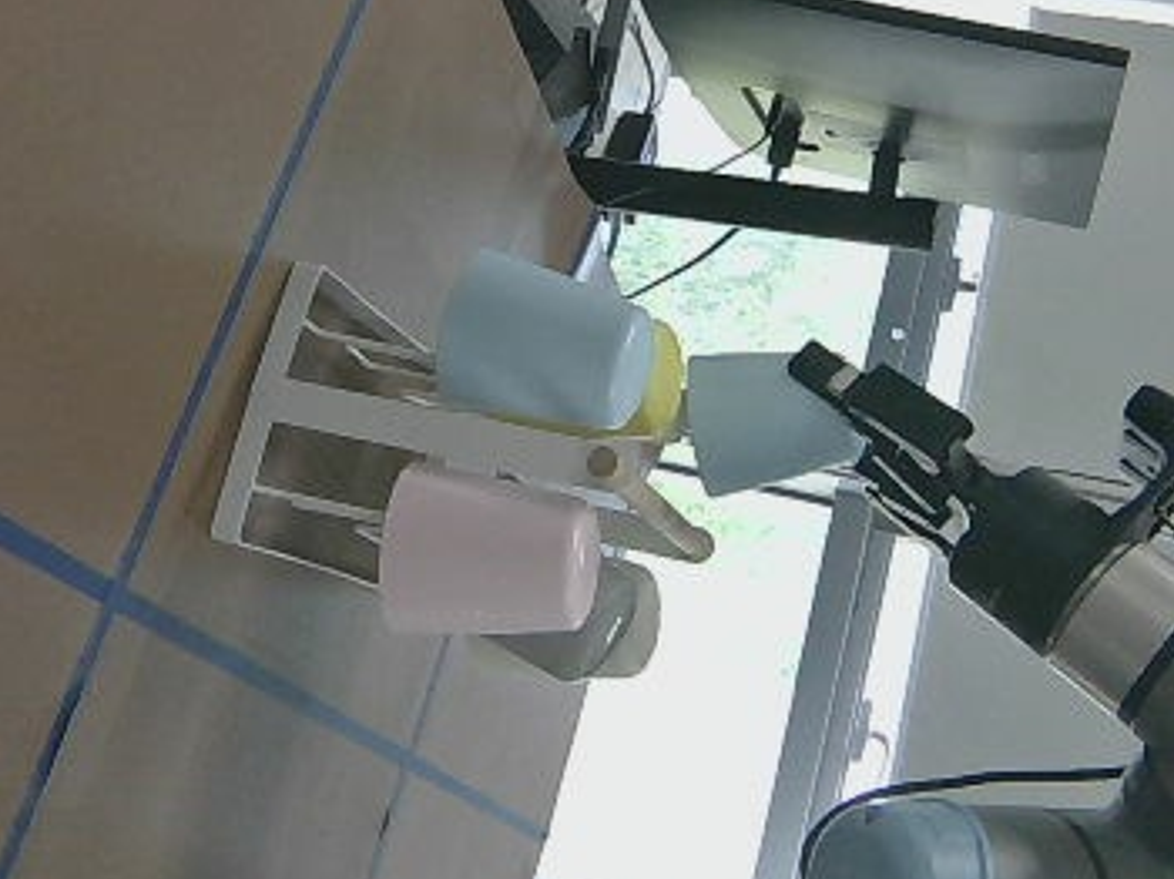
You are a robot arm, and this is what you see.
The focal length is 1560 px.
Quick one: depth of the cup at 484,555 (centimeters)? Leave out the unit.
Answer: 66
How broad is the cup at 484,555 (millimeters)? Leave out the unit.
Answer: 65
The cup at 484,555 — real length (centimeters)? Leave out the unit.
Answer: 9
